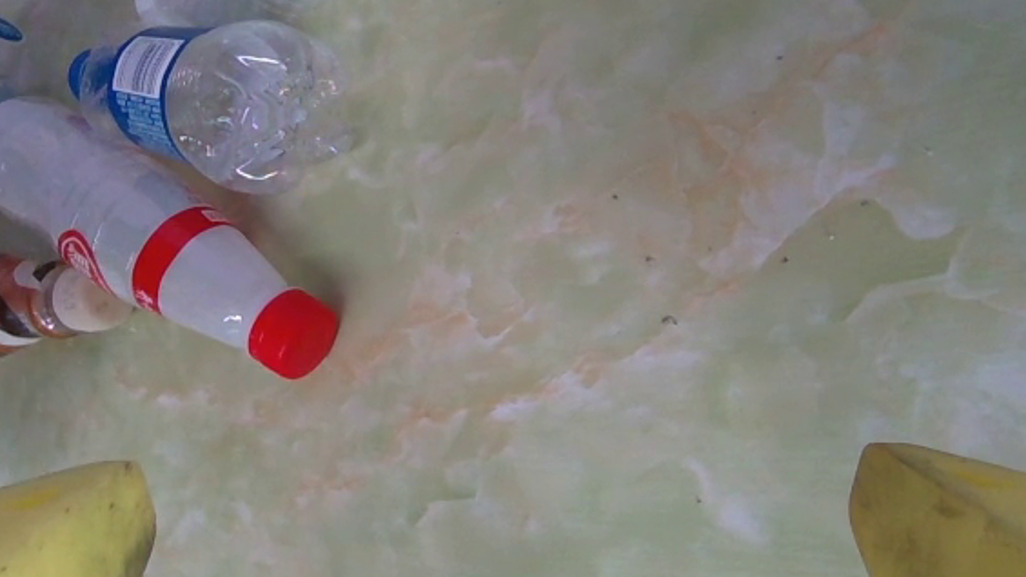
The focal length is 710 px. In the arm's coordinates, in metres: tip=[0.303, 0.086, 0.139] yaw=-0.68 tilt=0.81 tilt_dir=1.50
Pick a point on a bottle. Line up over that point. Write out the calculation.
Bottle: pixel (120, 218)
Spot straight below the gripper: (729, 412)
Gap right in the image ≈ -0.217 m
Gap up in the image ≈ 0.074 m
Image right, in the arm's axes = (cos(yaw), sin(yaw)) = (cos(-0.68), sin(-0.68)) = (0.778, -0.629)
Image up, in the arm's axes = (-sin(yaw), cos(yaw)) = (0.629, 0.778)
Move = gap right × image right + gap up × image up = -0.217 × (0.778, -0.629) + 0.074 × (0.629, 0.778) = (-0.122, 0.194) m
New position = tip + move = (0.303, 0.086) + (-0.122, 0.194) = (0.181, 0.280) m
Distance to move = √((-0.122)² + 0.194²) = 0.229 m
Lined up to begin with (within 0.02 m)? 0.229 ≥ 0.02, so no
